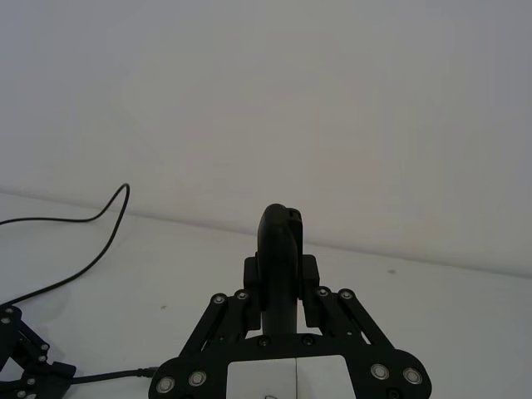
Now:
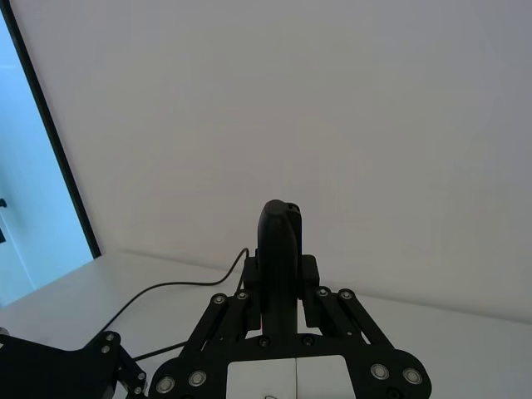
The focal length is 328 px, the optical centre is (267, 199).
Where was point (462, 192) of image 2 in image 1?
[339, 137]
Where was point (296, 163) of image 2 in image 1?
[188, 93]
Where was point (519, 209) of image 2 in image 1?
[380, 156]
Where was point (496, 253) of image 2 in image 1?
[360, 194]
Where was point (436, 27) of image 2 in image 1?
out of view
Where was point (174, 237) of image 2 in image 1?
[40, 168]
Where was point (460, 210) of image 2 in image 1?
[335, 154]
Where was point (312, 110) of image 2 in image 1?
[209, 36]
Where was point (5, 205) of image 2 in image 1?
out of view
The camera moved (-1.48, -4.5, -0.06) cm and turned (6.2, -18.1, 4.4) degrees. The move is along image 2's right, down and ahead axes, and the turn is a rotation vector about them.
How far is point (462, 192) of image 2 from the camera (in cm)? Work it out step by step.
In image 1: (339, 137)
Lens distortion: small
Corrected for the turn = (339, 137) rotated by (-6.2, 18.1, -4.4) degrees = (453, 158)
Shift in y = 158 - 192 = -34 px
Pixels from centre = 158 - 199 = -41 px
Depth = (focal length × move down - pixels from centre × move ahead) / shift = (328 × (-4.5) - (-41) × (-0.06)) / (-34) = (-1476 - 2.46) / (-34) = -1478.46 / (-34) = 43.5 cm
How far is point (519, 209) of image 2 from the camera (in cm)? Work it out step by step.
In image 1: (380, 156)
Lens distortion: small
Corrected for the turn = (380, 156) rotated by (-6.2, 18.1, -4.4) degrees = (510, 173)
Shift in y = 173 - 209 = -36 px
Pixels from centre = 173 - 199 = -26 px
Depth = (focal length × move down - pixels from centre × move ahead) / shift = (328 × (-4.5) - (-26) × (-0.06)) / (-36) = (-1476 - 1.56) / (-36) = -1477.56 / (-36) = 41.0 cm
